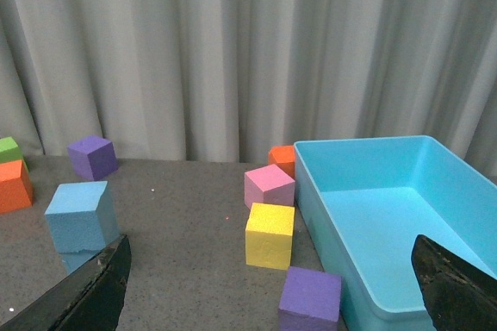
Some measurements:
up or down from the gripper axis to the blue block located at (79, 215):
down
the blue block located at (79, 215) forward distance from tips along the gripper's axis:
23 centimetres
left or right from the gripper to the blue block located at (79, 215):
left
